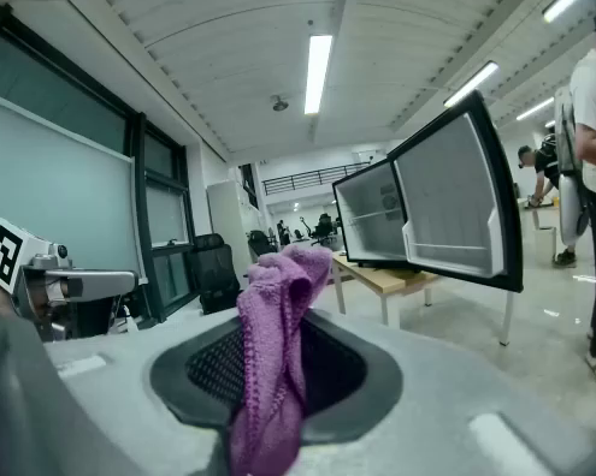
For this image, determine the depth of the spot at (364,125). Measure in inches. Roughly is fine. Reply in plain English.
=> The spot at (364,125) appears at a camera distance of 129 in.
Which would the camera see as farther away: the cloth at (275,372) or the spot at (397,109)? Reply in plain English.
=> Comparing the cloth at (275,372) with the spot at (397,109), the object at greater depth is the spot at (397,109).
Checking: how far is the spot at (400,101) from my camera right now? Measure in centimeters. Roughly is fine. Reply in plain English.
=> From the viewpoint of this photo, the spot at (400,101) is 252 cm away.
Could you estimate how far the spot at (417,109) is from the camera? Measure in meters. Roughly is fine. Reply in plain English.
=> Along the camera's viewing axis, the spot at (417,109) is 2.58 m out.
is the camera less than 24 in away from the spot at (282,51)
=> no
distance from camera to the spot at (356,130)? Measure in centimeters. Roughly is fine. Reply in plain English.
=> The depth of the spot at (356,130) is 349 cm.
